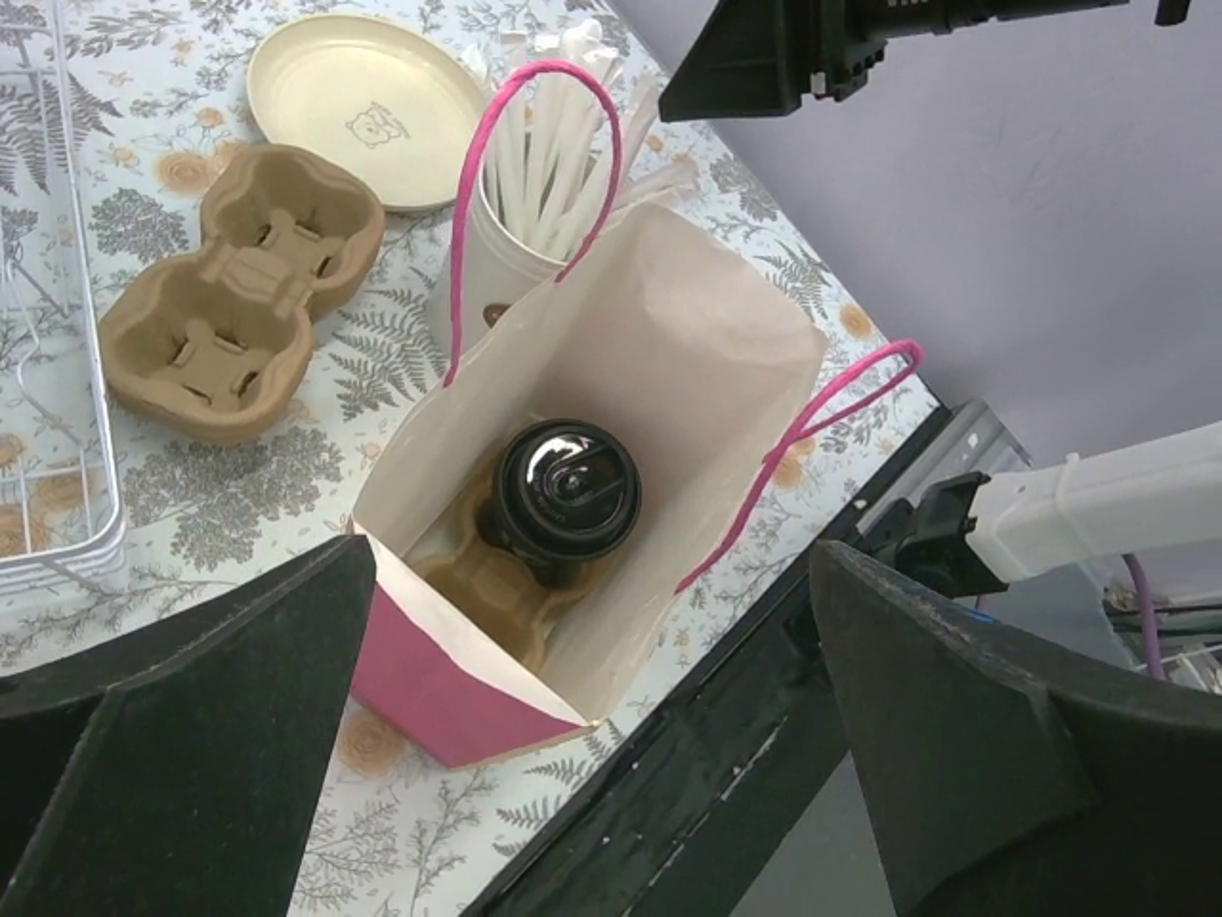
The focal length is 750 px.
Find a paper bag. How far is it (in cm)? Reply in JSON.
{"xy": [663, 342], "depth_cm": 39.9}
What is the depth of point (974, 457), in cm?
77.7
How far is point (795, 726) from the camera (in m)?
0.58
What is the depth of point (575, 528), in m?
0.43
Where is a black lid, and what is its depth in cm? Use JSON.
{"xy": [566, 476], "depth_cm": 43.5}
